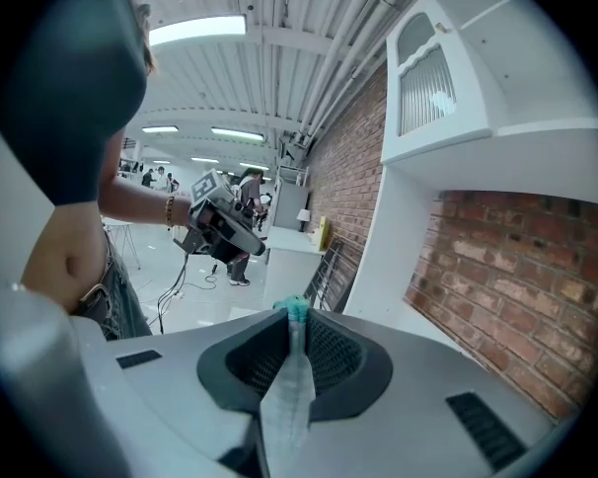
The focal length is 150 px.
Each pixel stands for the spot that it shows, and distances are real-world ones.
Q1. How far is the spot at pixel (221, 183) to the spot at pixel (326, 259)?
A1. about 103.1 centimetres

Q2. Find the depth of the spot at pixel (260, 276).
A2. about 215.1 centimetres

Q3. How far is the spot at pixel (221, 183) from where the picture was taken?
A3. about 24.6 centimetres

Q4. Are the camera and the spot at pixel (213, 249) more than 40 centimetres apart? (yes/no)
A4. no

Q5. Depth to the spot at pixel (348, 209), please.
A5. about 118.1 centimetres

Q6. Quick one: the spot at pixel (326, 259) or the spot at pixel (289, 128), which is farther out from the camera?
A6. the spot at pixel (289, 128)

